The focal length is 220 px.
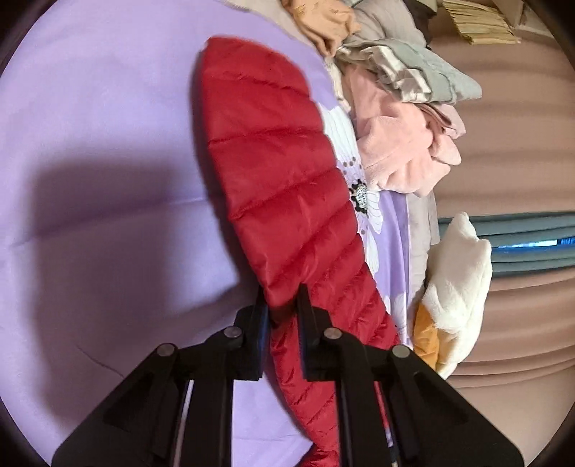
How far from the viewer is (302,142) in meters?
0.159

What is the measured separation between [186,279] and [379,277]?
14.04 inches

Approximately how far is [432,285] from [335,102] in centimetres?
42.1

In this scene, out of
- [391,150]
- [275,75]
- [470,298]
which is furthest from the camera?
[470,298]

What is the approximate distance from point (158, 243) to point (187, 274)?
0.026m

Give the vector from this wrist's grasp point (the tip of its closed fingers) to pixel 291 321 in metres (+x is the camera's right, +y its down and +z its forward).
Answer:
(0.002, 0.019, -0.002)

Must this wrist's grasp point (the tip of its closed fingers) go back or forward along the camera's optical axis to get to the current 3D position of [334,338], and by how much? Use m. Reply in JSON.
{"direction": "back", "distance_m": 0.054}

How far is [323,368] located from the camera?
0.229 feet

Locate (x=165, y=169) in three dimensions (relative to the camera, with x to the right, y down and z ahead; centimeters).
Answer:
(-7.2, -3.9, 11.2)

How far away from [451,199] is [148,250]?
1269 millimetres

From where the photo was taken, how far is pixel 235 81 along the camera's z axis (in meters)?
0.121

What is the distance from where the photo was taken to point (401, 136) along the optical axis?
0.919 ft

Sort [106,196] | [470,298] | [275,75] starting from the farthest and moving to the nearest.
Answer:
[470,298] → [275,75] → [106,196]

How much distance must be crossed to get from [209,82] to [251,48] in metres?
0.065

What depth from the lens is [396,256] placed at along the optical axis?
1.337ft

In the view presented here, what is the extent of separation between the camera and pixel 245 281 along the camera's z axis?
15.3 centimetres

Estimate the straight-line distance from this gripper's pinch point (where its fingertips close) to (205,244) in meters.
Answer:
0.059

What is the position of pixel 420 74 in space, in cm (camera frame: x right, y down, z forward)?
(20.2, -24.6, 22.3)

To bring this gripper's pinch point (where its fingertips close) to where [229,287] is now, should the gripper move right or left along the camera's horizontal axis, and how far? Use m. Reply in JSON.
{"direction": "left", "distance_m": 0.039}

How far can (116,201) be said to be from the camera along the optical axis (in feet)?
0.291

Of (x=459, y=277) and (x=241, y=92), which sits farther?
(x=459, y=277)

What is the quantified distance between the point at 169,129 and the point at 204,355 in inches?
5.04

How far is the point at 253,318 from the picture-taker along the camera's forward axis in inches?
3.80

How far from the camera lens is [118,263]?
88mm

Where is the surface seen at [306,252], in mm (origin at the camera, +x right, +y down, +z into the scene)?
(12, 12, 146)

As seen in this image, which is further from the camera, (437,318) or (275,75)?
(437,318)

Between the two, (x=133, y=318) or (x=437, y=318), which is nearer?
(x=133, y=318)
